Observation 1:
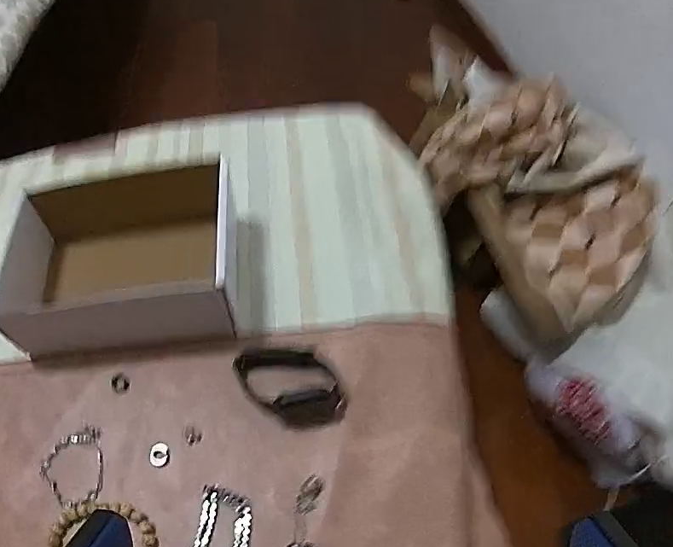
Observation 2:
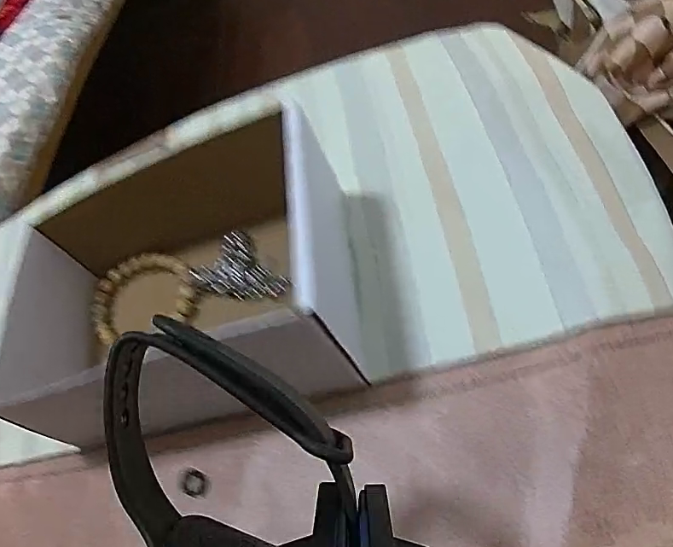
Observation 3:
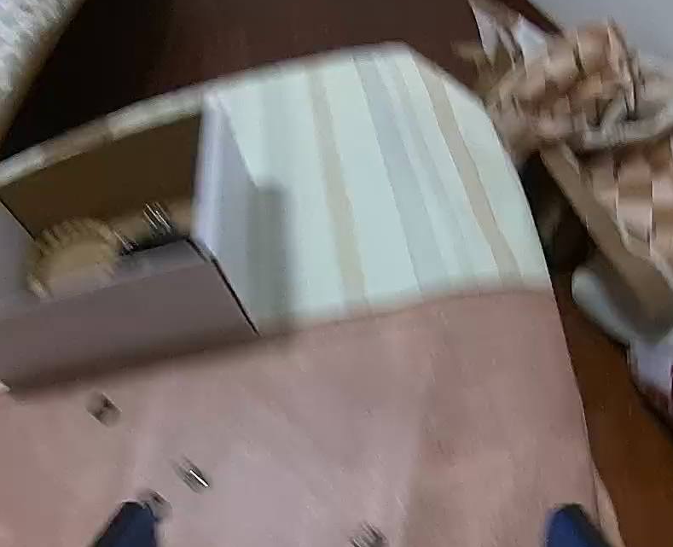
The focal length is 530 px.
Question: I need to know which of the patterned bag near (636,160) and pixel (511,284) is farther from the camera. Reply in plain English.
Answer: It would be the patterned bag near (636,160).

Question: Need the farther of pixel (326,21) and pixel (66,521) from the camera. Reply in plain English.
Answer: pixel (326,21)

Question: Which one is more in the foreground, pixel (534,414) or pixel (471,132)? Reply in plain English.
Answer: Pixel (534,414) sits closer.

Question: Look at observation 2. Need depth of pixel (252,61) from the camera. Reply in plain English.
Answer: It's 129.7 cm away.

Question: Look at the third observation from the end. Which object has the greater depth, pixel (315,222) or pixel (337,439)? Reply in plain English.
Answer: Pixel (315,222), by depth.

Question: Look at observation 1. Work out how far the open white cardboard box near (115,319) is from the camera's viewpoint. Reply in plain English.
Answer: That's 33.8 cm.

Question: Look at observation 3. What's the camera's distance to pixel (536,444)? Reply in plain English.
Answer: That's 21.6 cm.

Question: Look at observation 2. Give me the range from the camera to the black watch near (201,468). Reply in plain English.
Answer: Estimated at 22.9 cm.

